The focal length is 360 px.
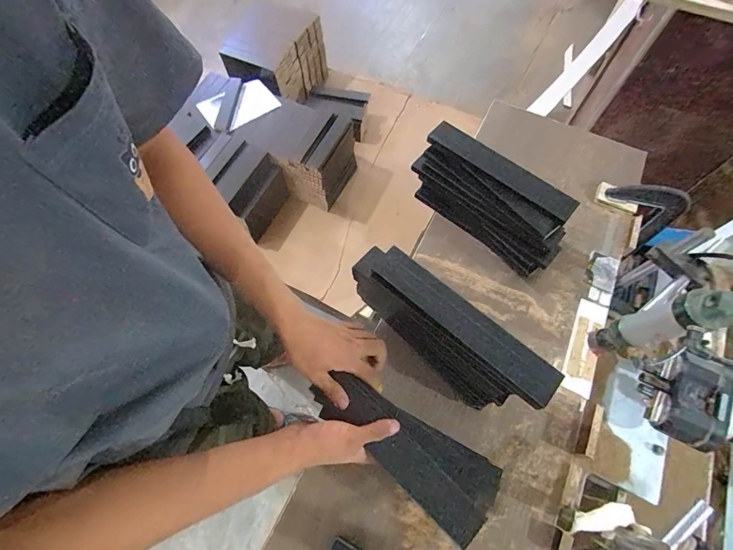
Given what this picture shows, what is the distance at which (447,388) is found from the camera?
62.7 cm

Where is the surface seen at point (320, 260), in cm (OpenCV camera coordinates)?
(-19.6, -6.3, 153.6)

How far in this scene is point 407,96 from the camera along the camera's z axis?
1.945 metres

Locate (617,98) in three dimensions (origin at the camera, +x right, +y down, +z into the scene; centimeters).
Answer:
(125.0, -87.5, 179.5)

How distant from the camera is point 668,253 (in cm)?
60.2

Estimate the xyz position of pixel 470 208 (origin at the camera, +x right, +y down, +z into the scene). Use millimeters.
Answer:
(199, -128, 690)

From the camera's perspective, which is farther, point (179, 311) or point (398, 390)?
point (398, 390)

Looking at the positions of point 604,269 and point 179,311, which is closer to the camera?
point 179,311

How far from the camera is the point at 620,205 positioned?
0.792 meters

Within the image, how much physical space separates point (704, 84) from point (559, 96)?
86.1 cm

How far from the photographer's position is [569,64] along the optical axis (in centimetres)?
218.3

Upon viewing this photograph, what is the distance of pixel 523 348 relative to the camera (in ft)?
1.551

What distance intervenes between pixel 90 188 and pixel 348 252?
1297mm

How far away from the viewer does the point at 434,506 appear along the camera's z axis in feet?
1.556

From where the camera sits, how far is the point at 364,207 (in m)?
1.642

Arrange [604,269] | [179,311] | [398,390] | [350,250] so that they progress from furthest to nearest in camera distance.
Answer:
1. [350,250]
2. [604,269]
3. [398,390]
4. [179,311]

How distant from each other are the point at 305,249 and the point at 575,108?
184.0 cm

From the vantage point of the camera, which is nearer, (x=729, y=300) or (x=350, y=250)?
(x=729, y=300)

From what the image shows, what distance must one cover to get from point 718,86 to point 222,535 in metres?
2.458

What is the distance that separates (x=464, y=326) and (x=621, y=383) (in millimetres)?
447

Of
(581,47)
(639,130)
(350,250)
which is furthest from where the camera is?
(581,47)

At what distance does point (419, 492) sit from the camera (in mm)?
484

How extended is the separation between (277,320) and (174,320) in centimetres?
16.0
